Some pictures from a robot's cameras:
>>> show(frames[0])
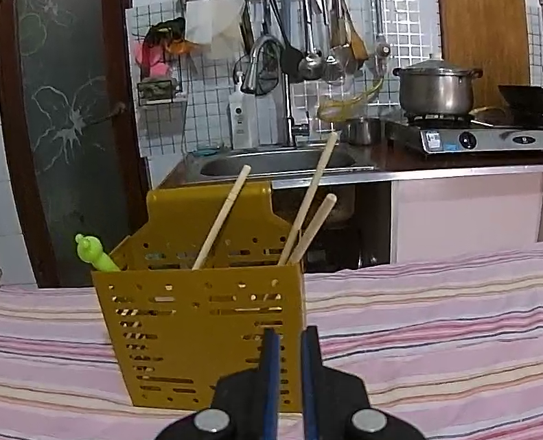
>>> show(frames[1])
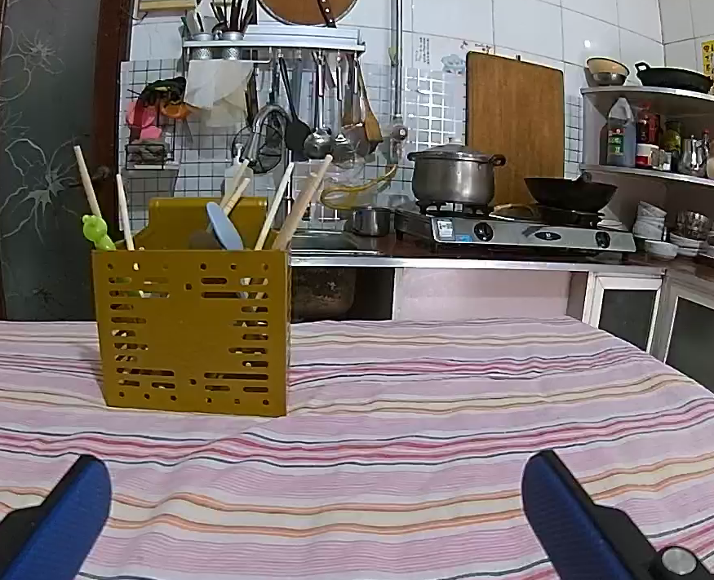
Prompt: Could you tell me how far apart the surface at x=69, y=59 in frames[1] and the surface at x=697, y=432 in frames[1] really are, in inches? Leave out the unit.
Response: 76.2

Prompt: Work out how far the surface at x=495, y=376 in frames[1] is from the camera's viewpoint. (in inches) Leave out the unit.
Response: 18.2

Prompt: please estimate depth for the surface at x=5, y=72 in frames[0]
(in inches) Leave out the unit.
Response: 58.0

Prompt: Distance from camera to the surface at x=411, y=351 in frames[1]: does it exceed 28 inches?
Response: nope

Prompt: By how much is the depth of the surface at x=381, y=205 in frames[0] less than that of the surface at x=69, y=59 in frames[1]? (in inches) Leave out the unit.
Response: 12.0

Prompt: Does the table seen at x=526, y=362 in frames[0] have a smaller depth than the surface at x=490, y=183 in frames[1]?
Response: yep

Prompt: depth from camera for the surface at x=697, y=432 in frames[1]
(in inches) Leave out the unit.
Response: 13.0

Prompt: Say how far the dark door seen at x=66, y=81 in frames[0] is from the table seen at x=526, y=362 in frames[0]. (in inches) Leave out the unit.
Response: 68.8

